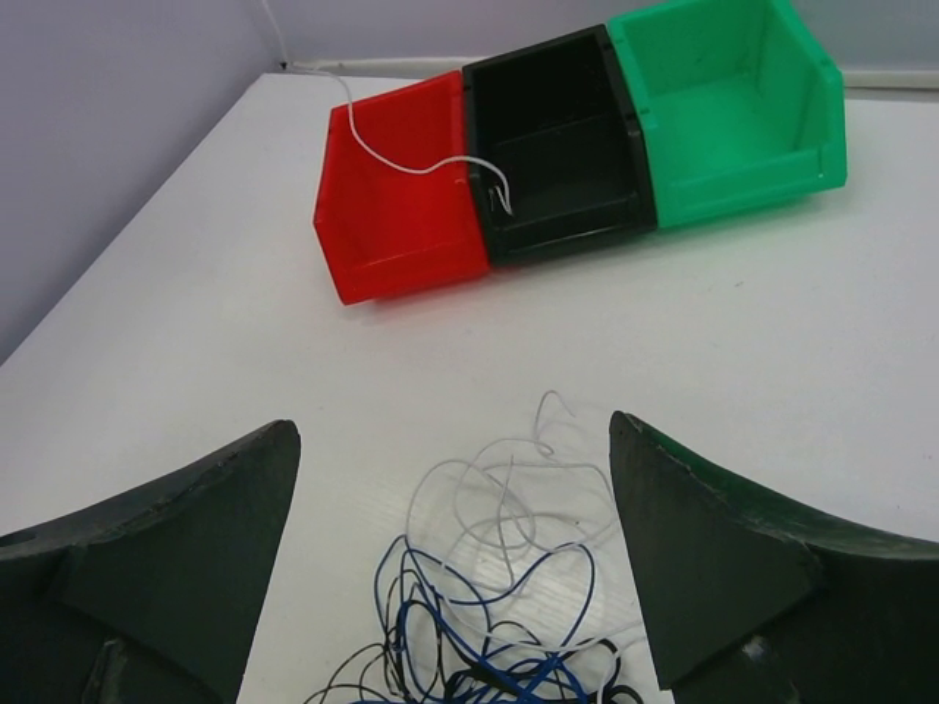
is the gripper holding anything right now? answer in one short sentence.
no, there's nothing held between its two fingers.

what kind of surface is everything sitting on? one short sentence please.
everything is on a plain white surface, like a tabletop.

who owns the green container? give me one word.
unknown

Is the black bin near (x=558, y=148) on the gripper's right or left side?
right

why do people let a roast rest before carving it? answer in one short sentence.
resting helps the meat hold on to its juices when it's cut.

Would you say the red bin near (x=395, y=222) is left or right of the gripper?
left

